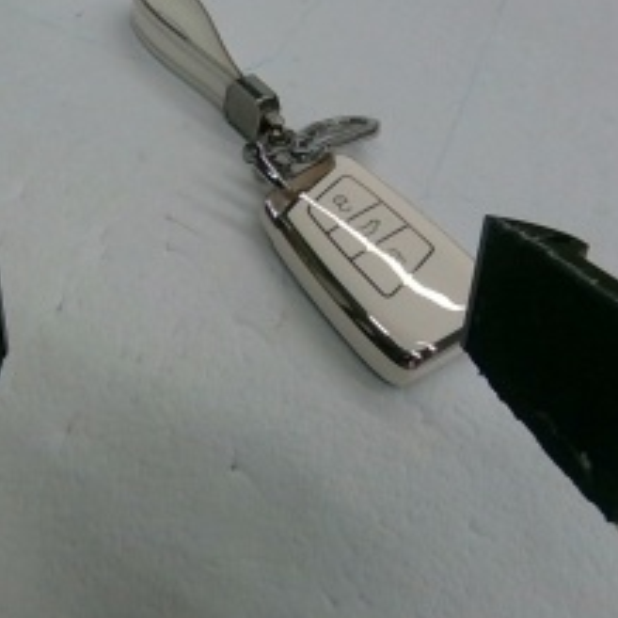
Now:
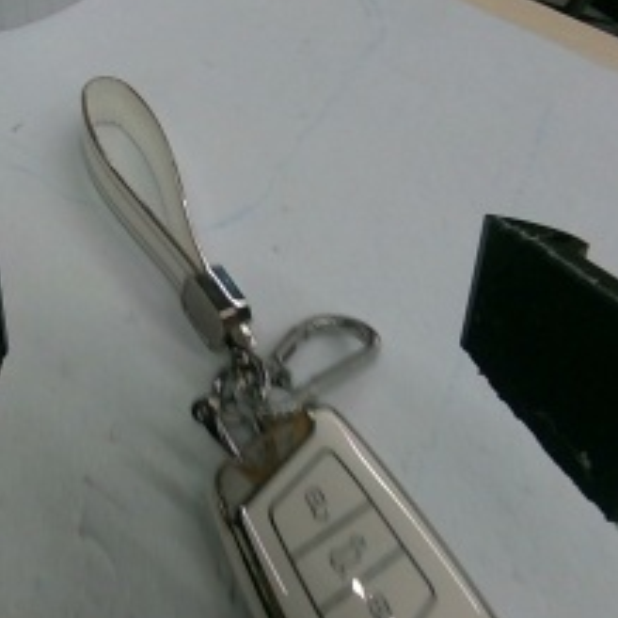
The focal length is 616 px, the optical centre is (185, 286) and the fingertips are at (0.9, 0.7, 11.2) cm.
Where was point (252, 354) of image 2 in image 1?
[284, 130]
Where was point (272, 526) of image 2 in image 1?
[311, 217]
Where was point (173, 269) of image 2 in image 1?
[215, 88]
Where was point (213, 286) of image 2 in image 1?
[249, 85]
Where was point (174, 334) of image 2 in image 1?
[219, 133]
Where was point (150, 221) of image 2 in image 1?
[195, 52]
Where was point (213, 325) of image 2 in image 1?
[251, 113]
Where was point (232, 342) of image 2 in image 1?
[267, 125]
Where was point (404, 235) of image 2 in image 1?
[395, 73]
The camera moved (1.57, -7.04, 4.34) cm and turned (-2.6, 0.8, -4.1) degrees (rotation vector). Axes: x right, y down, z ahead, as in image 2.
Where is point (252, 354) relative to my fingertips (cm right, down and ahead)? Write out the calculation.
Same point in image 1: (284, 130)
Lens distortion: small
Corrected for the turn = (284, 130) rotated by (2.6, -0.8, 4.1) degrees = (288, 108)
Disparity in y = 108 - 354 = -246 px
Pixels from centre = 108 - 286 = -178 px
Depth = (focal length * move down - pixels from centre * move ahead) / disparity = (616 * (-7.04) - (-178) * 4.34) / (-246) = (-4336.64 - (-772.52)) / (-246) = -3564.12 / (-246) = 14.5 cm
Right of the camera = (x - centre x) * depth / focal length = (252 - 185) * 14.5 / 616 = 1.6 cm
Down from the camera = (y - centre y) * depth / focal length = (354 - 286) * 14.5 / 616 = 1.6 cm
From the fingertips = (right, down, depth) - fingertips = (1.6, 1.6, 14.5) - (0.9, 0.7, 11.2) = (0.7, 0.9, 3.3) cm
Is that point where the fingertips would close? no
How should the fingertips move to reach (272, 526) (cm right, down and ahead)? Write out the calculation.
Same point in image 1: (311, 217)
Lens distortion: small
Corrected for the turn = (311, 217) rotated by (2.6, -0.8, 4.1) degrees = (308, 198)
Disparity in y = 198 - 526 = -328 px
Pixels from centre = 198 - 286 = -88 px
Depth = (focal length * move down - pixels from centre * move ahead) / disparity = (616 * (-7.04) - (-88) * 4.34) / (-328) = (-4336.64 - (-381.92)) / (-328) = -3954.72 / (-328) = 12.1 cm
Right of the camera = (x - centre x) * depth / focal length = (272 - 185) * 12.1 / 616 = 1.7 cm
Down from the camera = (y - centre y) * depth / focal length = (526 - 286) * 12.1 / 616 = 4.7 cm
From the fingertips = (right, down, depth) - fingertips = (1.7, 4.7, 12.1) - (0.9, 0.7, 11.2) = (0.8, 4.0, 0.9) cm
Is that point where the fingertips would close? no
